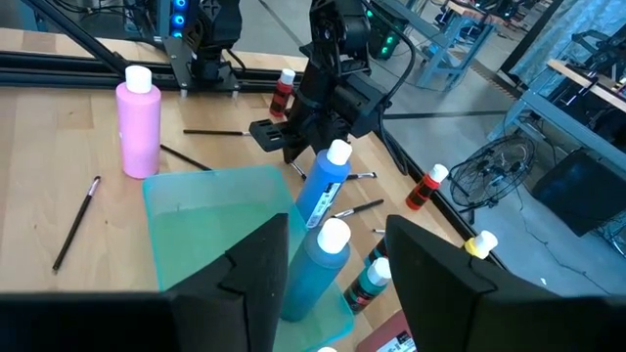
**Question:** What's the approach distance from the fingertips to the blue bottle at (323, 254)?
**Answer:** Close to 16.2 centimeters.

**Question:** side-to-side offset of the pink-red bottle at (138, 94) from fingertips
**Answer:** 22.0 centimeters left to line up with the pink-red bottle at (138, 94).

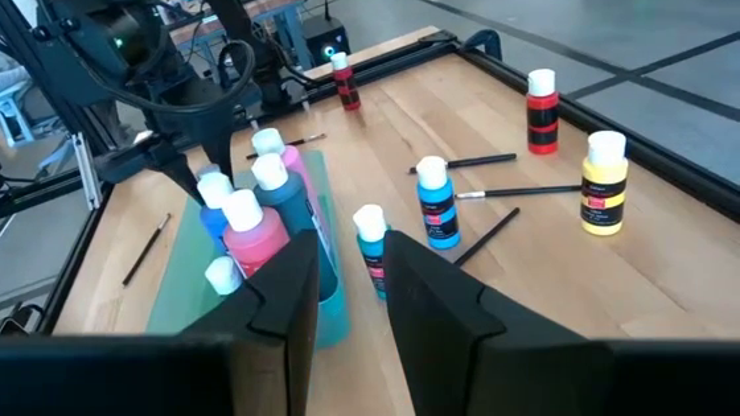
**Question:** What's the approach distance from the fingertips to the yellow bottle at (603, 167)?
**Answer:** Close to 24.7 centimeters.

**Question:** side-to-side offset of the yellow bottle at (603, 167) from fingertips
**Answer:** 23.5 centimeters right to line up with the yellow bottle at (603, 167).

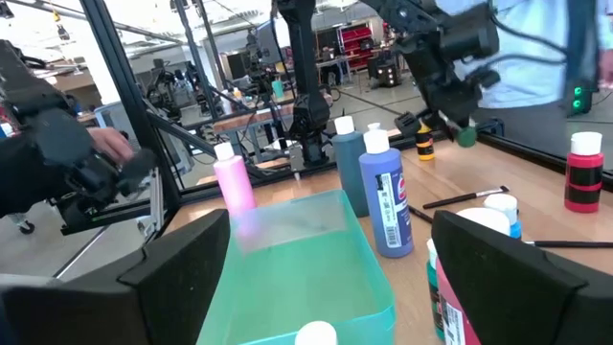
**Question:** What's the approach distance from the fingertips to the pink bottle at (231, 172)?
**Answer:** Close to 37.1 centimeters.

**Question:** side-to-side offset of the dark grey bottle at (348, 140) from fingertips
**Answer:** 5.4 centimeters right to line up with the dark grey bottle at (348, 140).

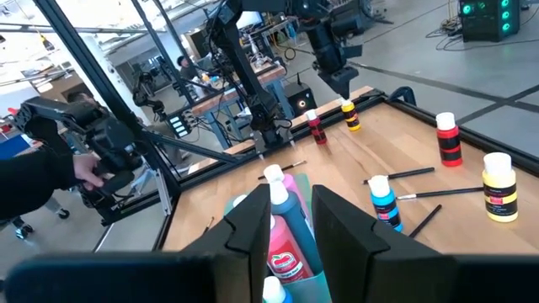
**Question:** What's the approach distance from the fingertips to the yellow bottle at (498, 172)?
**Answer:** Close to 21.8 centimeters.

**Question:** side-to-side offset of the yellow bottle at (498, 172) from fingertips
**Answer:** 28.4 centimeters right to line up with the yellow bottle at (498, 172).

